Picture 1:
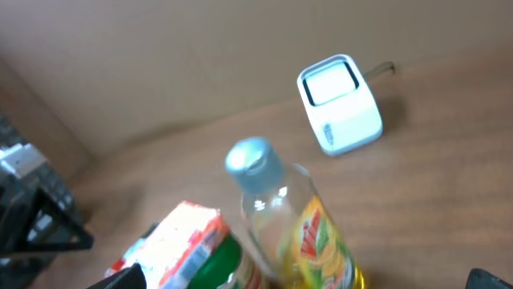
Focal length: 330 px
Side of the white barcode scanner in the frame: right.
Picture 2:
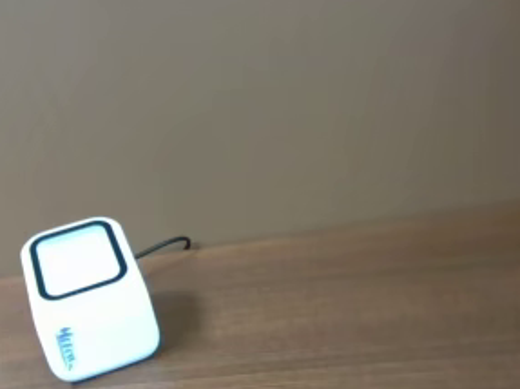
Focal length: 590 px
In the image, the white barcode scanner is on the left.
